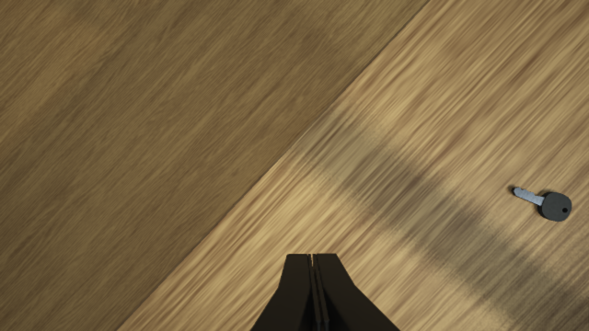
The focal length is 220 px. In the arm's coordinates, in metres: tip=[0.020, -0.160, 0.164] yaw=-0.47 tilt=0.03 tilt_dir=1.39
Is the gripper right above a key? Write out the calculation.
Key: at (547, 203)
Going straight down, the gripper lands at: (306, 229)
Gap right in the picture ≈ 0.181 m
Gap up in the picture ≈ 0.018 m
Picture right, in the arm's axes = (cos(yaw), sin(yaw)) = (cos(-0.47), sin(-0.47)) = (0.892, -0.453)
Picture up, in the arm's axes = (-sin(yaw), cos(yaw)) = (0.453, 0.892)
Move = gap right · picture right + gap up · picture up = 0.181 · (0.892, -0.453) + 0.018 · (0.453, 0.892) = (0.170, -0.066) m
Goal = tip + move = (0.020, -0.160) + (0.170, -0.066) = (0.190, -0.226) m
Distance to move = √(0.170² + (-0.066)²) = 0.182 m
Lined up (within 0.02 m)? 0.182 ≥ 0.02, so no
